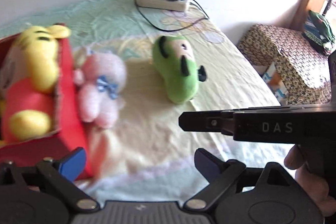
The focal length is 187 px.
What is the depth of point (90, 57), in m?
0.273
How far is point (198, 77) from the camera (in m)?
0.316
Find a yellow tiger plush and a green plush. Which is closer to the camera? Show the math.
Yellow tiger plush: pixel (36, 69), depth ≈ 16.4 cm
Green plush: pixel (178, 69), depth ≈ 28.7 cm
Comparison: 16.4 < 28.7
Closer to the camera: yellow tiger plush
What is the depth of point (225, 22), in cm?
82.1
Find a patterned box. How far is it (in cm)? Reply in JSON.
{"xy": [284, 56], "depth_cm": 66.4}
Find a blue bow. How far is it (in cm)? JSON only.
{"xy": [99, 86], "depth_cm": 27.1}
